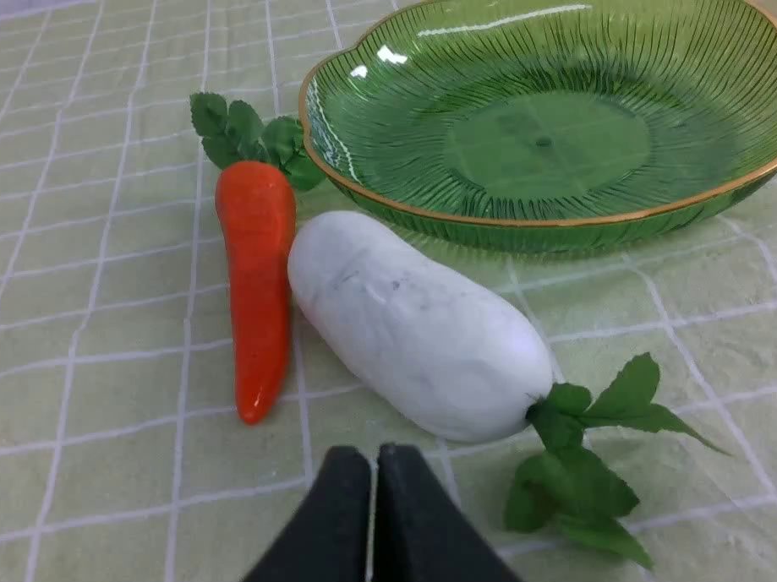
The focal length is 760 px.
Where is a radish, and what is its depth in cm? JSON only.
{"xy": [437, 343], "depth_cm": 23.7}
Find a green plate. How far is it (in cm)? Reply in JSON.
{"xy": [531, 125], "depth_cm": 41.3}
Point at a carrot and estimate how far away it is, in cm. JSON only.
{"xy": [256, 153], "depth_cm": 37.4}
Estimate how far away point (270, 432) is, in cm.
28.3
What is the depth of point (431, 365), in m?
0.236
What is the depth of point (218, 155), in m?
0.386
